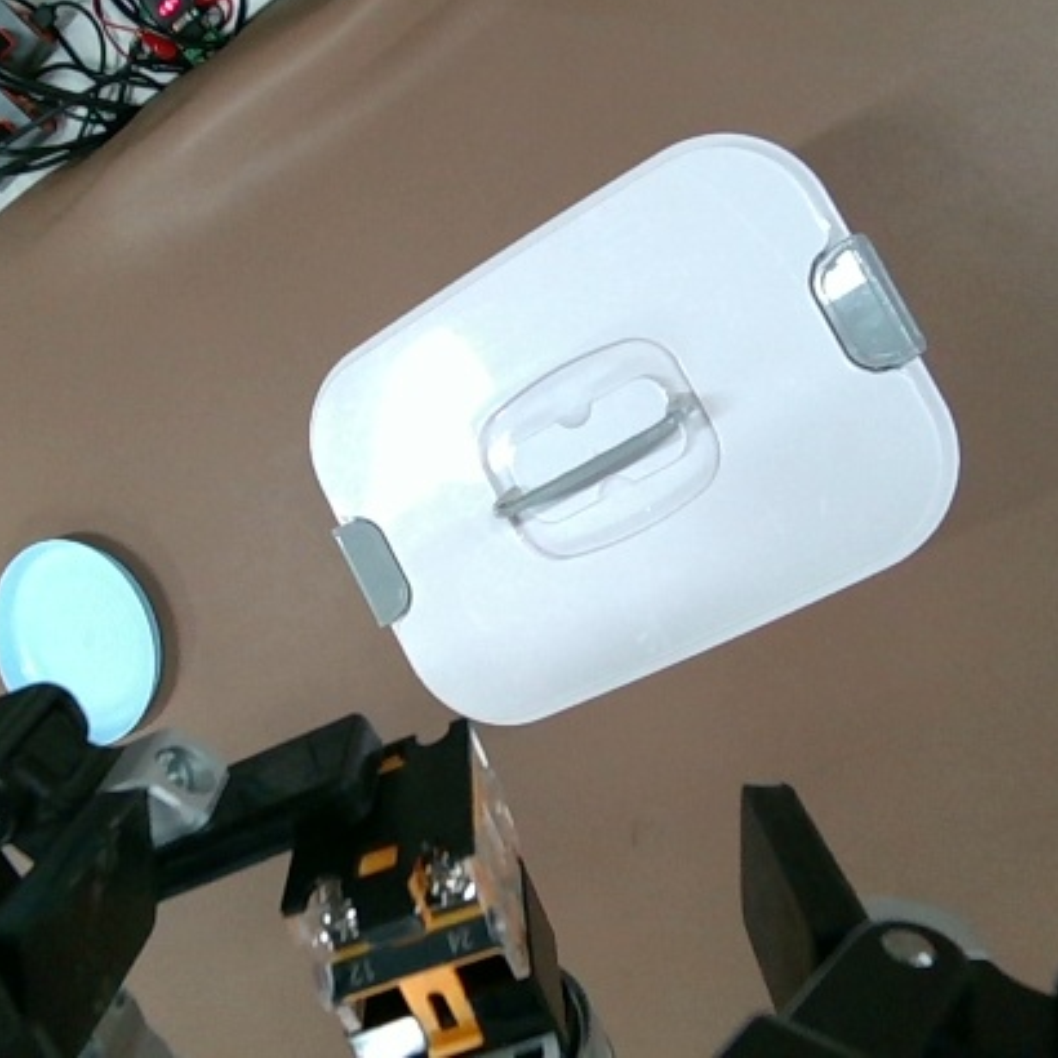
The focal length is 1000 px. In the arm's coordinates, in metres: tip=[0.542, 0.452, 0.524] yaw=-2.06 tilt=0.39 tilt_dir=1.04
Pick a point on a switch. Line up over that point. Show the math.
Switch: pixel (427, 919)
Spot straight below the gripper: (446, 806)
Gap right in the image: about 0.015 m
Gap up in the image: about 0.002 m
Image right, in the arm's axes = (cos(yaw), sin(yaw)) = (cos(-2.06), sin(-2.06)) = (-0.470, -0.883)
Image up, in the arm's axes = (-sin(yaw), cos(yaw)) = (0.883, -0.470)
Move = gap right * image right + gap up * image up = 0.015 * (-0.470, -0.883) + 0.002 * (0.883, -0.470) = (-0.005, -0.014) m
Goal = tip + move = (0.542, 0.452) + (-0.005, -0.014) = (0.537, 0.438) m
Distance to move = sqrt((-0.005)^2 + (-0.014)^2) = 0.015 m
Lined up before moving (within 0.02 m)? 0.015 < 0.02, so yes
